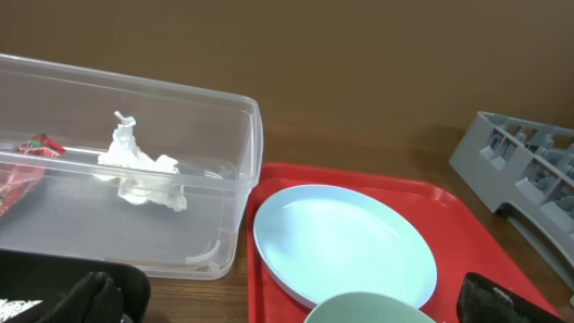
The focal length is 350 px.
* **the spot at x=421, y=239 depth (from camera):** 38 cm
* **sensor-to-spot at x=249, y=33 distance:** 54 cm
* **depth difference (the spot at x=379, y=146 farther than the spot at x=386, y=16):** 9 cm
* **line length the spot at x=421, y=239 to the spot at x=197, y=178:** 25 cm
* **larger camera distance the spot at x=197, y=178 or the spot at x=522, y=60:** The spot at x=522, y=60
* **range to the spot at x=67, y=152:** 40 cm
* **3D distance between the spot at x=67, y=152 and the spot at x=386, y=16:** 48 cm
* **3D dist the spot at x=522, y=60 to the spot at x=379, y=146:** 28 cm
